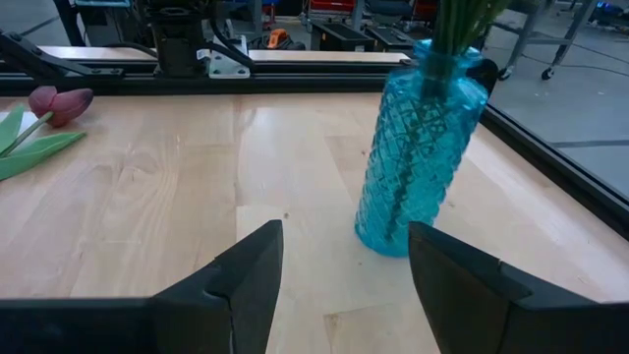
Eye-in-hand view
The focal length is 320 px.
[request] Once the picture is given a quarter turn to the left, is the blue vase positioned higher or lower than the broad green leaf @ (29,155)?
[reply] Higher.
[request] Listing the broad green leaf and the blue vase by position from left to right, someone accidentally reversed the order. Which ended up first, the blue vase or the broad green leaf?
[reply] The blue vase.
